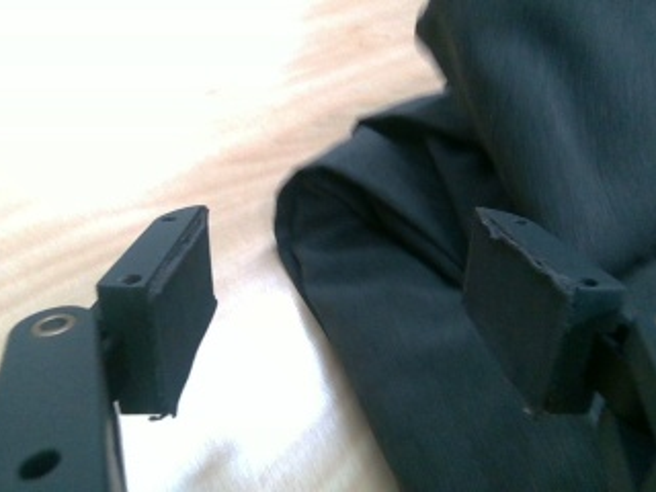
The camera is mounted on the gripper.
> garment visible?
yes
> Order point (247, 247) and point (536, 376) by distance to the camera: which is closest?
point (536, 376)
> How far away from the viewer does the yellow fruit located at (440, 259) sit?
not in frame
